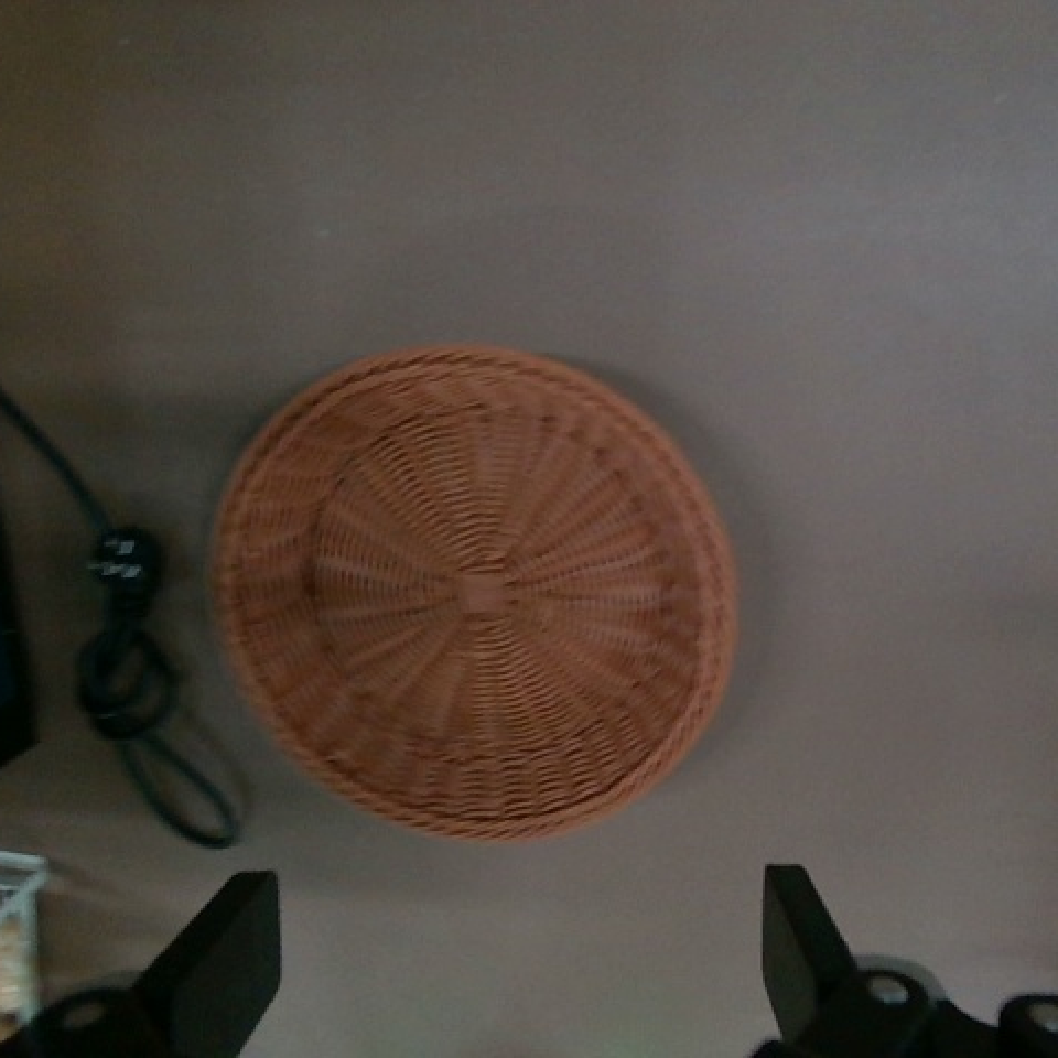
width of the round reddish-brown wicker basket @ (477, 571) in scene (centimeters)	28.8
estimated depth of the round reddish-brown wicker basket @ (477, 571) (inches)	20.1
